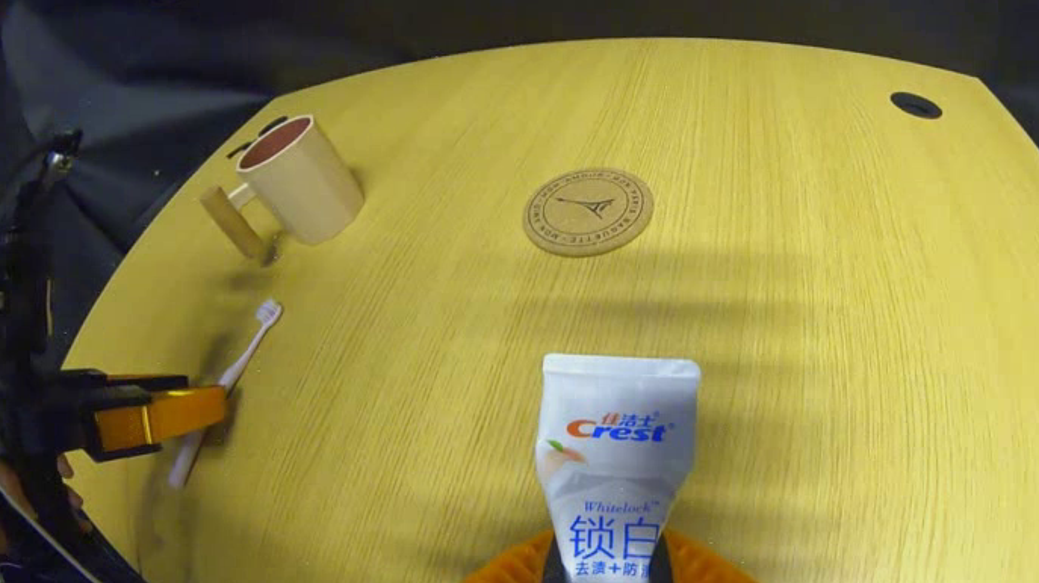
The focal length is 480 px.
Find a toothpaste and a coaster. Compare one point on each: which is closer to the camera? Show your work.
Toothpaste: pixel (616, 473), depth: about 13.3 cm
Coaster: pixel (590, 210), depth: about 34.0 cm
Comparison: 13.3 < 34.0
Answer: toothpaste
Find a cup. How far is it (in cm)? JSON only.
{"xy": [300, 180], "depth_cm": 32.9}
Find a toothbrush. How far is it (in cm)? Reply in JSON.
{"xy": [266, 314], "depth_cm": 33.8}
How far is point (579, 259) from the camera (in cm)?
32.1
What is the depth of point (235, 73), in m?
0.557
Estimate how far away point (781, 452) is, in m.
0.226
